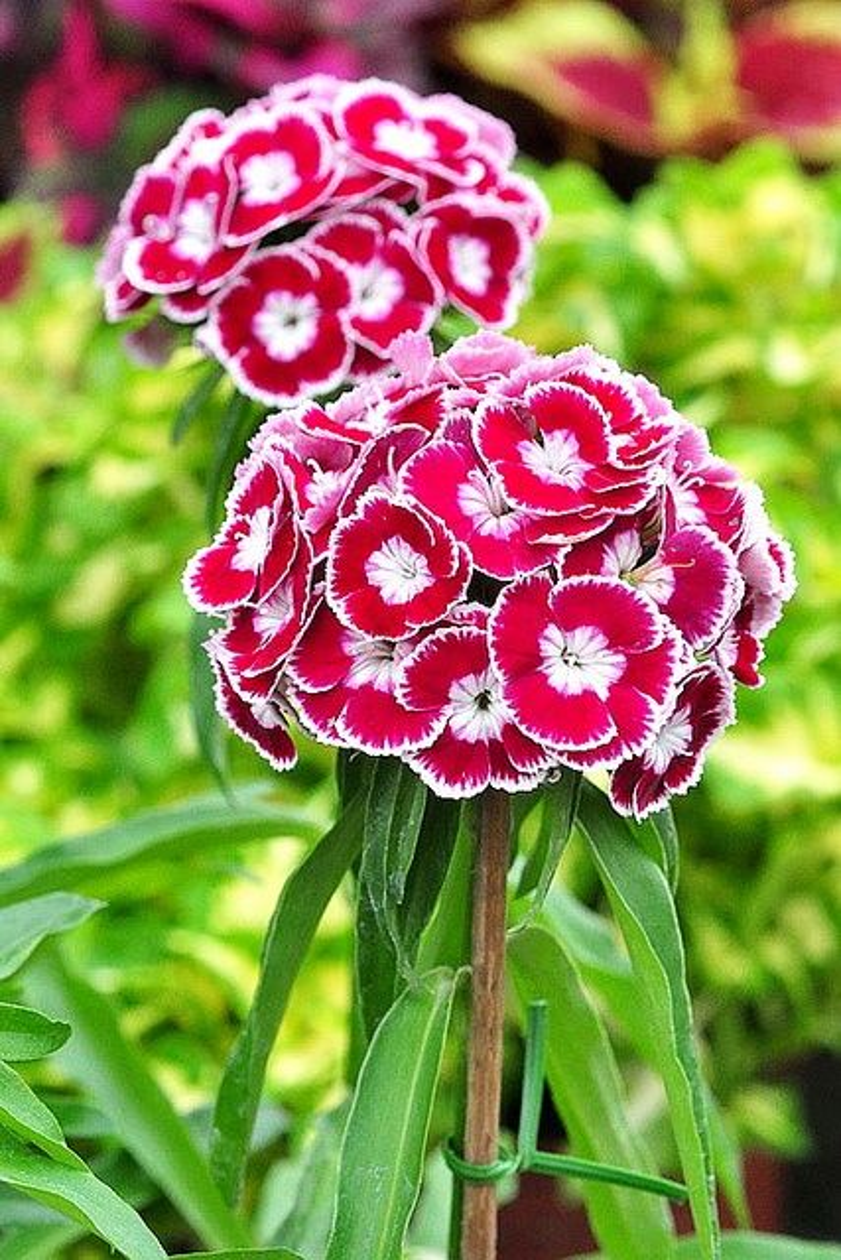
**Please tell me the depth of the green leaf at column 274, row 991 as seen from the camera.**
0.504 metres.

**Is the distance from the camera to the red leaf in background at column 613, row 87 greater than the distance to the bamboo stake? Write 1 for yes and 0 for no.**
1

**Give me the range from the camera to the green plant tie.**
0.513 metres.

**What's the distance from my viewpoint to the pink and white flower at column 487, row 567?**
0.447 metres.

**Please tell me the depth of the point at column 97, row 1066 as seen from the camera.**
0.591 metres.

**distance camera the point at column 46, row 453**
0.960 metres.

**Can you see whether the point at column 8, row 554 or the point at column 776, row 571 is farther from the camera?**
The point at column 8, row 554.

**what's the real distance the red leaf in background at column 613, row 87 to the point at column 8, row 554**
0.358 metres.

